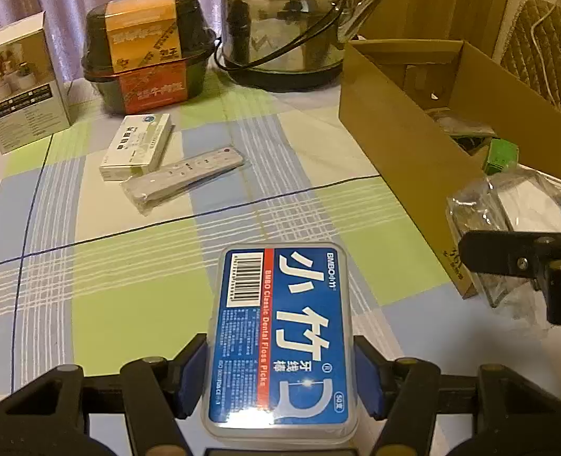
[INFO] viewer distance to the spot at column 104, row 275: 37.7 centimetres
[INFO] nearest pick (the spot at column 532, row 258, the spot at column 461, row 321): The spot at column 532, row 258
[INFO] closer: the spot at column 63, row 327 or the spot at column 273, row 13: The spot at column 63, row 327
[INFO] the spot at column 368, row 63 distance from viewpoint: 43.2 centimetres
